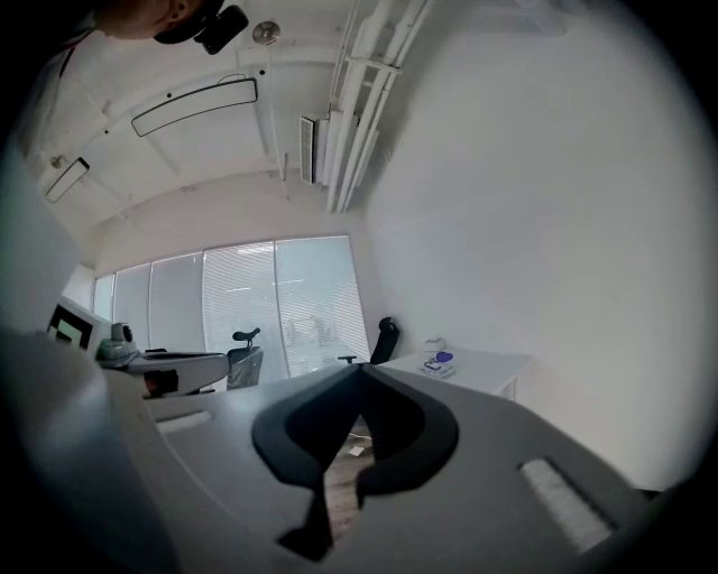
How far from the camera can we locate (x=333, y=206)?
2.25 meters

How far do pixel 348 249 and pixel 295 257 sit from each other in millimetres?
708

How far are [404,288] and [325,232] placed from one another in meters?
1.32

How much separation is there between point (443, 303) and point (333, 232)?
170.7cm

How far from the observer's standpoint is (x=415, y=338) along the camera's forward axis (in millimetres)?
1539

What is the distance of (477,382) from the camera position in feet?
1.75

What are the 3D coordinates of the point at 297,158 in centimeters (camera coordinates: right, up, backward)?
(-85.2, 165.0, -188.8)

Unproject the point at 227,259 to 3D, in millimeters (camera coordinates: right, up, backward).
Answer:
(-1733, 294, -1840)

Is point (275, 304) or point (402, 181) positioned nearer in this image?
point (402, 181)

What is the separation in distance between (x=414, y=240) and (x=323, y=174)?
1.30 m

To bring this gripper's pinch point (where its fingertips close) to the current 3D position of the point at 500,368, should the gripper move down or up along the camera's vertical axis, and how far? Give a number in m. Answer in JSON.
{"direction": "down", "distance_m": 0.327}

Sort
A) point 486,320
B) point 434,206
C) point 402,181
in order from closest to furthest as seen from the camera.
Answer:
point 486,320 < point 434,206 < point 402,181

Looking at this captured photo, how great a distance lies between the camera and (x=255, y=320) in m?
1.81

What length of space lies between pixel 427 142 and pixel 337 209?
1.59 metres

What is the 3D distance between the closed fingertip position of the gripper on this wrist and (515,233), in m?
0.89

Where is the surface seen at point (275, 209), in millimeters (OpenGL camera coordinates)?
(-1199, 1018, -2101)

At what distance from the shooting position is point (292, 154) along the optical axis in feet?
5.92

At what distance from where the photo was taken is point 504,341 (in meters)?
0.70

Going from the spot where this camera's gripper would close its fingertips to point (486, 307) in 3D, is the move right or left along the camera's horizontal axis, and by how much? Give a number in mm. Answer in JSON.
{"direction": "right", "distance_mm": 685}

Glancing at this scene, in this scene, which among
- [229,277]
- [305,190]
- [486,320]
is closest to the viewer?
[486,320]

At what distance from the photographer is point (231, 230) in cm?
189.9

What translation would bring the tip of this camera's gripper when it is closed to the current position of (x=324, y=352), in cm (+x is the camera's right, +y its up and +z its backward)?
(-44.2, -80.1, -183.7)

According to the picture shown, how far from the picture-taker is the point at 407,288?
1569mm

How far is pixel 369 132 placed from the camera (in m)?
1.23

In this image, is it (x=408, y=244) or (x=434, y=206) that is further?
(x=408, y=244)

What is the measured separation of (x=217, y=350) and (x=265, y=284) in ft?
3.41
